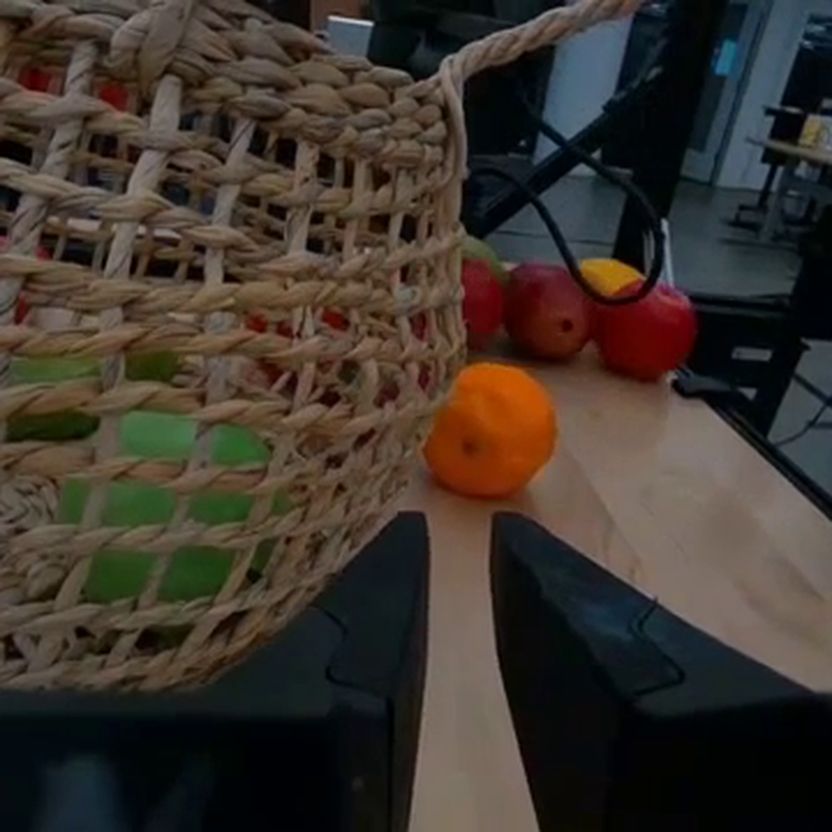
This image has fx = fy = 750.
The width of the apple at (548, 308) is 2.8 inches.
The z-distance from the camera to the apple at (548, 308) is 24.5 inches.
